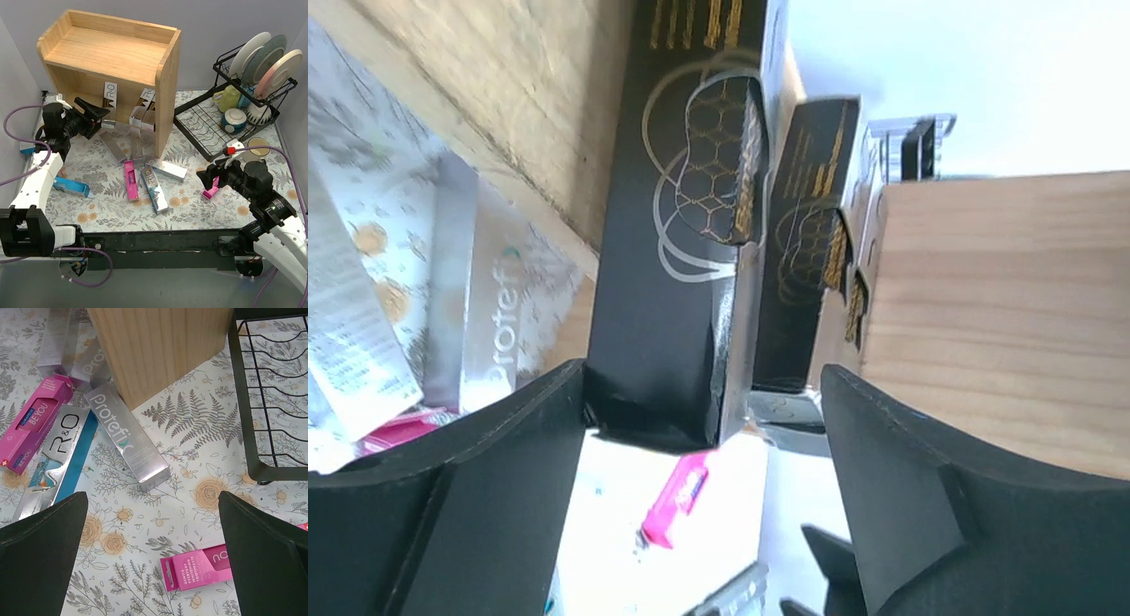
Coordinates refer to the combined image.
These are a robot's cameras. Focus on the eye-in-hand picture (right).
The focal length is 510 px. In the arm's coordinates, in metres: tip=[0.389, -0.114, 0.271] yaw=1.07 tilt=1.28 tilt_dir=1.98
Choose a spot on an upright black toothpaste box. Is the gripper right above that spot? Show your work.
Upright black toothpaste box: at (662, 256)
Going straight down, the gripper lands at: (704, 373)
Error right in the picture ~ -0.012 m
Error up in the picture ~ 0.034 m
Picture right, in the arm's axes = (cos(yaw), sin(yaw)) = (cos(1.07), sin(1.07)) = (0.480, 0.877)
Picture up, in the arm's axes = (-sin(yaw), cos(yaw)) = (-0.877, 0.480)
Move = error right * picture right + error up * picture up = -0.012 * (0.480, 0.877) + 0.034 * (-0.877, 0.480) = (-0.036, 0.006) m
New position = tip + move = (0.389, -0.114) + (-0.036, 0.006) = (0.353, -0.108) m
Distance to move = sqrt((-0.036)**2 + 0.006**2) = 0.036 m
Lined up (within 0.02 m)? 0.036 >= 0.02, so no
